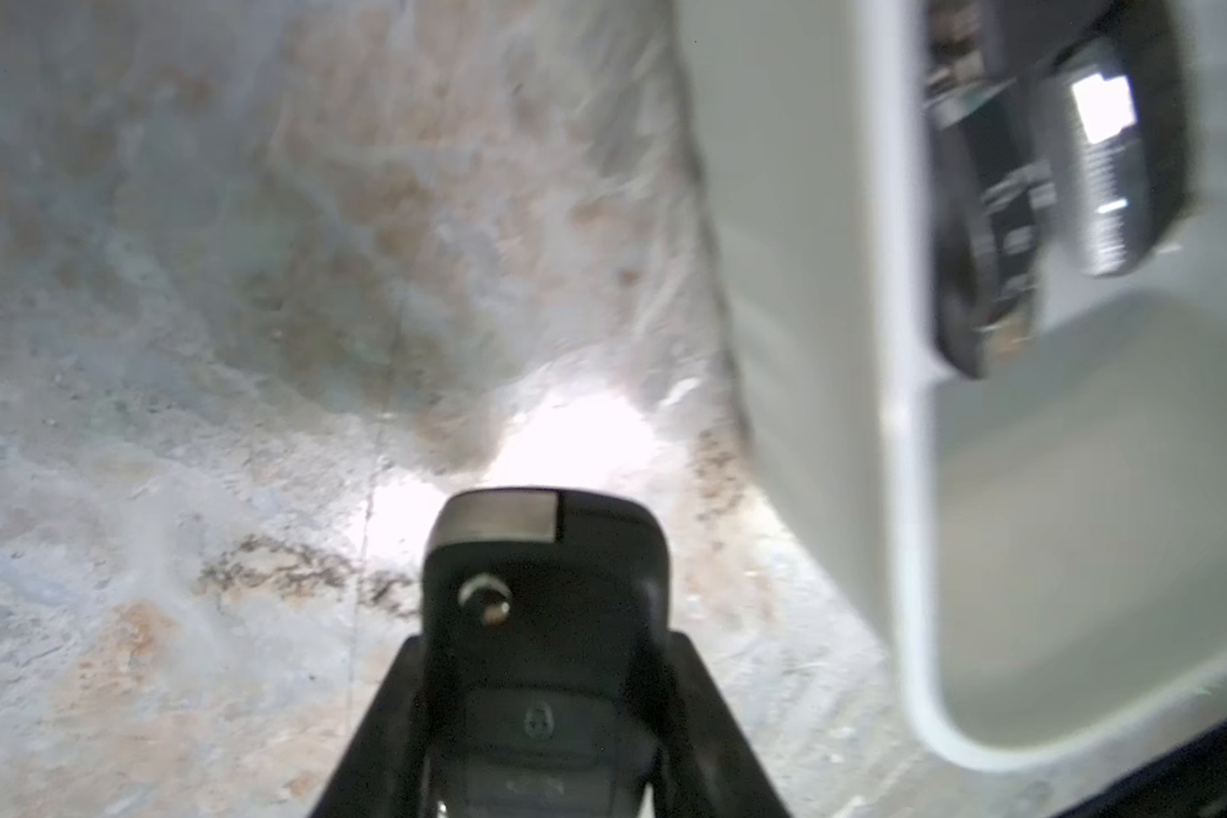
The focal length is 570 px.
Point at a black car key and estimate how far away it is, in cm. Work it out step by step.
Location: (547, 565)
Edges: (427, 661), (662, 661)
Apparent size = 662 - 427 = 235 px
Physical size ~ 3.1 cm
Distance = focal length * physical size / apparent size = 570 * 3.1 / 235 = 7.5 cm
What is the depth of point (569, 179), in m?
0.11
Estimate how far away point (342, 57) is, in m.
0.10
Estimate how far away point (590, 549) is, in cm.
7.2
